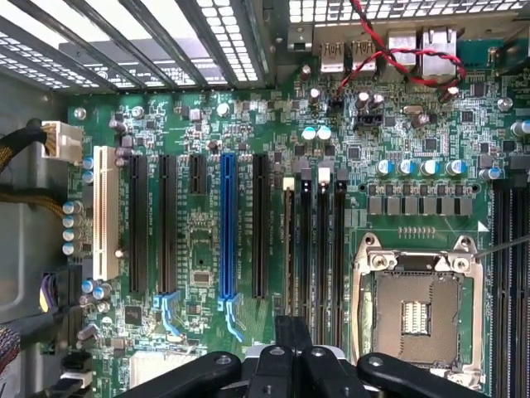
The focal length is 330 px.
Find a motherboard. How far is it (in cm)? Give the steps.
Pixel: (234, 209)
Endpoints: (66, 221), (493, 217)
Apparent size = √((493 - 66)² + (221 - 217)²) = 427 px
True size ≈ 27.0 cm
Distance = focal length × true size / apparent size = 330 × 27.0 / 427 = 20.9 cm
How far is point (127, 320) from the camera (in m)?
0.220
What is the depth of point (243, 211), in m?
0.211
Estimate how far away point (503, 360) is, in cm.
19.2
